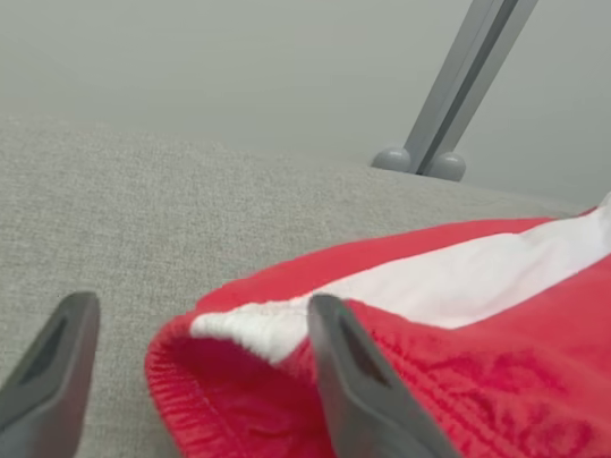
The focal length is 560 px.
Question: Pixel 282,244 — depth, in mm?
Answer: 237

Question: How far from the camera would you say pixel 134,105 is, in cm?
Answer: 57.8

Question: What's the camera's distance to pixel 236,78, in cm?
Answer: 57.1

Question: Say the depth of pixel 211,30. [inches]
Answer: 21.2

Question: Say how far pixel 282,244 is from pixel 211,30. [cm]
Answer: 37.0

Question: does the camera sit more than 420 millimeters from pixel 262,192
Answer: no

